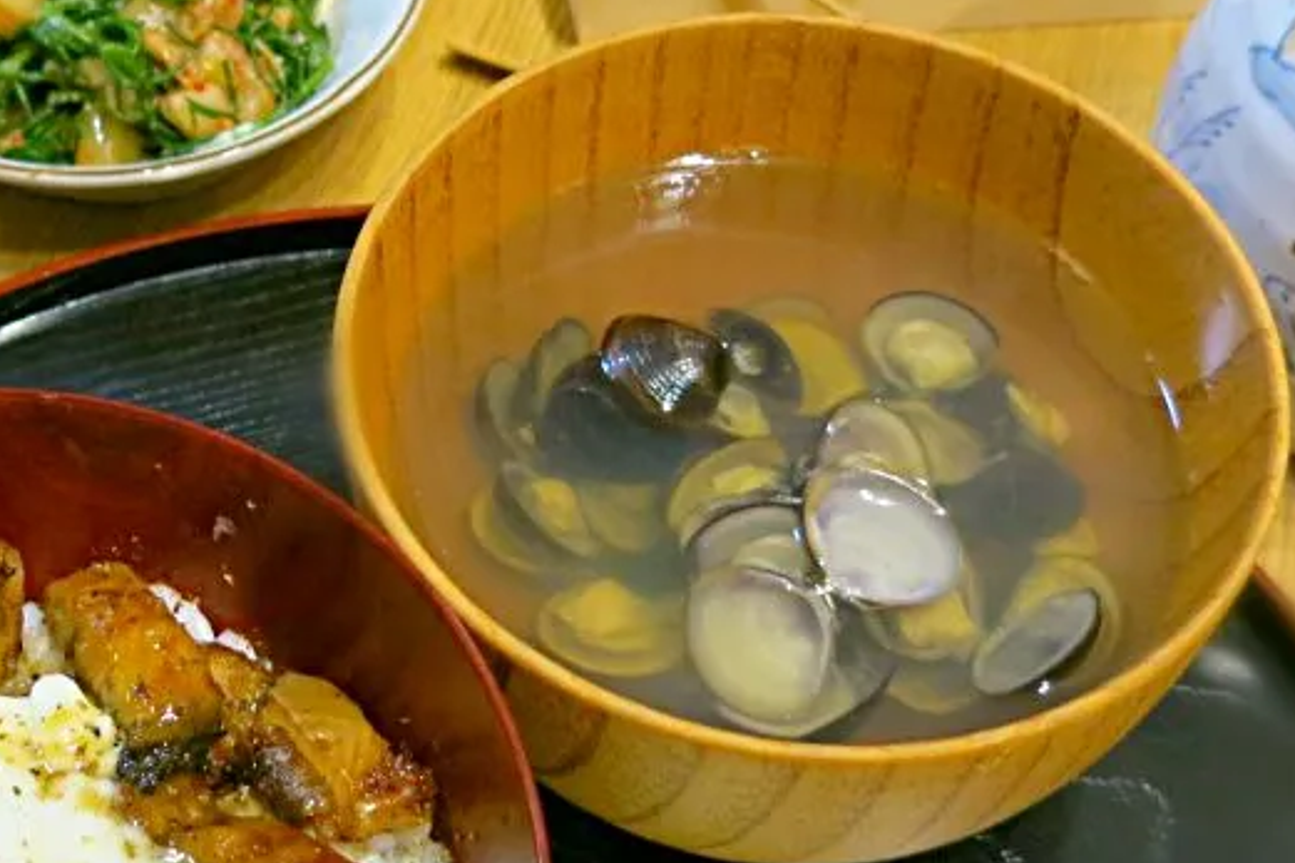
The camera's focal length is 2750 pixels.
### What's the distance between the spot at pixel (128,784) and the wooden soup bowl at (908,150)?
13.5 cm

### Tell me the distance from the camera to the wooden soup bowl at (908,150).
37.3 cm

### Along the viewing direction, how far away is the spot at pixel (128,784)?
34.0 cm

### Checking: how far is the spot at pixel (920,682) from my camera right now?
34.9 cm

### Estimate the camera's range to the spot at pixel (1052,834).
35.0 cm

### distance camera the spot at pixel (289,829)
33.7 cm

